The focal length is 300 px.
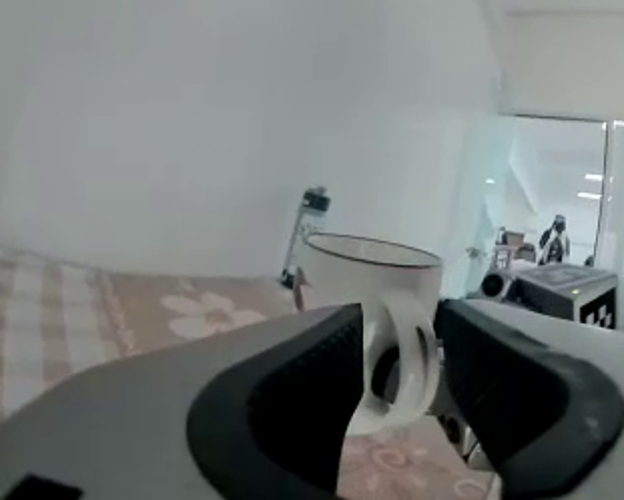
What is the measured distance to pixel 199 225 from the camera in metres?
0.67

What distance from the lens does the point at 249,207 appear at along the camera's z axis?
2.431 feet

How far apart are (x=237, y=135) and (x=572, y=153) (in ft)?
9.49

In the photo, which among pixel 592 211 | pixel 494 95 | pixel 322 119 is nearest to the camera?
pixel 322 119

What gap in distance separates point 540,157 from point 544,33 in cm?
124.4

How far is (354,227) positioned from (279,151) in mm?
403

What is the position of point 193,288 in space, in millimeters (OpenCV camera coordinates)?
(-235, 81, 641)

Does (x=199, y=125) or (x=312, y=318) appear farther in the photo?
(x=199, y=125)

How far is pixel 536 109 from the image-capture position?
197.9cm

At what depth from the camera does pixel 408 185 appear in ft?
3.98

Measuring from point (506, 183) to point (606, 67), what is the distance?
4.832 feet

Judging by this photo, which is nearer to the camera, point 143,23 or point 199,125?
point 143,23

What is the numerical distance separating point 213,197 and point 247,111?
0.20 metres

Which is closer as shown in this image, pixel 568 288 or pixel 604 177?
pixel 568 288

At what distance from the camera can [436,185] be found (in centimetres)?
140.6

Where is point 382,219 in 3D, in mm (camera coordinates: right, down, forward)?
(262, -108, 1140)

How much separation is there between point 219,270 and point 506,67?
2.89 metres

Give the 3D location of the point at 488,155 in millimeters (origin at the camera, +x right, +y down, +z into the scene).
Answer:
(1301, -652, 1911)

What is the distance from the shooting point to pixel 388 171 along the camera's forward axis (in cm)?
108.0

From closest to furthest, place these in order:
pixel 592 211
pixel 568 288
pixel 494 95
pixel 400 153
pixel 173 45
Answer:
pixel 568 288, pixel 173 45, pixel 400 153, pixel 494 95, pixel 592 211

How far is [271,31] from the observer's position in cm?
59.5

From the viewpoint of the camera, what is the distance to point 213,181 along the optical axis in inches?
25.91

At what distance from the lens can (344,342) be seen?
4.06 inches
